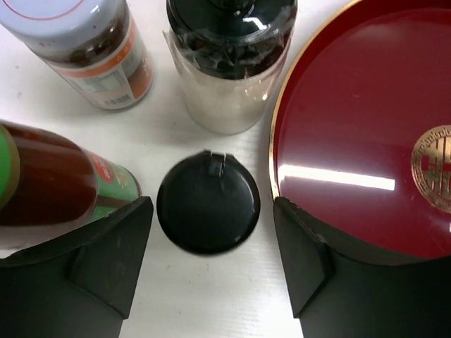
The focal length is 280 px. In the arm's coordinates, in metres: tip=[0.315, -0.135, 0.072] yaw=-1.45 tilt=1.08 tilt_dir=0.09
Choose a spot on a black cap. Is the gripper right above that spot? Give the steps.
Black cap: pixel (208, 203)
Where the gripper would land: (211, 203)
Error right in the image ≈ -0.002 m
Error up in the image ≈ -0.004 m
Image right, in the arm's axes = (cos(yaw), sin(yaw)) = (cos(-1.45), sin(-1.45)) = (0.121, -0.993)
Image up, in the arm's axes = (-sin(yaw), cos(yaw)) = (0.993, 0.121)
Move = error right × image right + error up × image up = -0.002 × (0.121, -0.993) + (-0.004) × (0.993, 0.121) = (-0.004, 0.002) m
New position = tip + move = (0.315, -0.135) + (-0.004, 0.002) = (0.311, -0.133) m
Distance to move = √((-0.004)² + 0.002²) = 0.004 m
Lined up (within 0.02 m)? 0.004 < 0.02, so yes
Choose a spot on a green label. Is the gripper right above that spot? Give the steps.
Green label: pixel (114, 182)
Where the gripper would land: (211, 203)
Error right in the image ≈ -0.055 m
Error up in the image ≈ 0.013 m
Image right, in the arm's axes = (cos(yaw), sin(yaw)) = (cos(-1.45), sin(-1.45)) = (0.121, -0.993)
Image up, in the arm's axes = (-sin(yaw), cos(yaw)) = (0.993, 0.121)
Move = error right × image right + error up × image up = -0.055 × (0.121, -0.993) + 0.013 × (0.993, 0.121) = (0.006, 0.056) m
New position = tip + move = (0.315, -0.135) + (0.006, 0.056) = (0.321, -0.079) m
Distance to move = √(0.006² + 0.056²) = 0.056 m
Lined up (within 0.02 m)? 0.056 ≥ 0.02, so no
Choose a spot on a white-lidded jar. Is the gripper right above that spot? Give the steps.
White-lidded jar: pixel (85, 49)
Where the gripper would land: (211, 203)
Error right in the image ≈ -0.067 m
Error up in the image ≈ 0.080 m
Image right, in the arm's axes = (cos(yaw), sin(yaw)) = (cos(-1.45), sin(-1.45)) = (0.121, -0.993)
Image up, in the arm's axes = (-sin(yaw), cos(yaw)) = (0.993, 0.121)
Move = error right × image right + error up × image up = -0.067 × (0.121, -0.993) + 0.080 × (0.993, 0.121) = (0.071, 0.076) m
New position = tip + move = (0.315, -0.135) + (0.071, 0.076) = (0.386, -0.059) m
Distance to move = √(0.071² + 0.076²) = 0.104 m
Lined up (within 0.02 m)? 0.104 ≥ 0.02, so no
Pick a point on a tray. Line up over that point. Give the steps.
Tray: pixel (366, 105)
Where the gripper would land: (211, 203)
Error right in the image ≈ 0.127 m
Error up in the image ≈ 0.083 m
Image right, in the arm's axes = (cos(yaw), sin(yaw)) = (cos(-1.45), sin(-1.45)) = (0.121, -0.993)
Image up, in the arm's axes = (-sin(yaw), cos(yaw)) = (0.993, 0.121)
Move = error right × image right + error up × image up = 0.127 × (0.121, -0.993) + 0.083 × (0.993, 0.121) = (0.098, -0.116) m
New position = tip + move = (0.315, -0.135) + (0.098, -0.116) = (0.413, -0.251) m
Distance to move = √(0.098² + (-0.116)²) = 0.152 m
Lined up already (within 0.02 m)? 0.152 ≥ 0.02, so no
